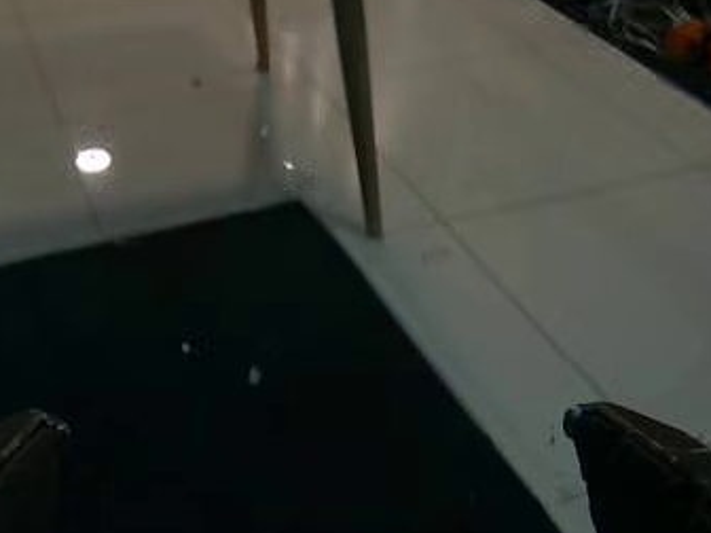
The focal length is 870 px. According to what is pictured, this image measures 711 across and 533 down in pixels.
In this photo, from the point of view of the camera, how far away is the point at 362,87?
129.7 centimetres

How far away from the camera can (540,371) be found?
47.99 inches

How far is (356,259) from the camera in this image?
1384 millimetres

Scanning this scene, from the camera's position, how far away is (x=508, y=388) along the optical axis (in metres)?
1.187

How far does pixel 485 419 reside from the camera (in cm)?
113.6
